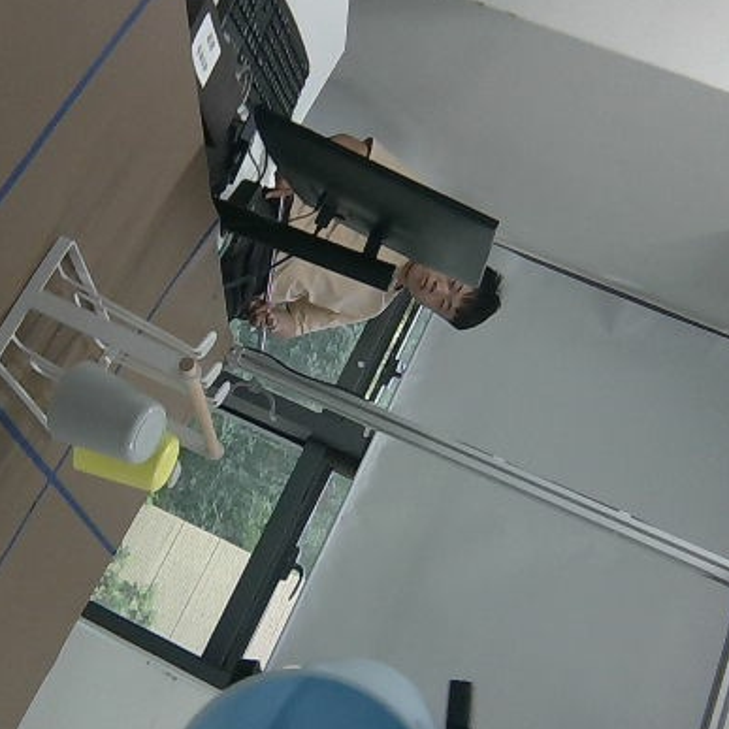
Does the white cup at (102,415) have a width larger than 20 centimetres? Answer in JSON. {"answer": false}
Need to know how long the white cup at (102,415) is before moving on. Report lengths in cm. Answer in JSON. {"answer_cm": 9.8}
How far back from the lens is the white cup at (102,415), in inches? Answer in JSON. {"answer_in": 29.0}
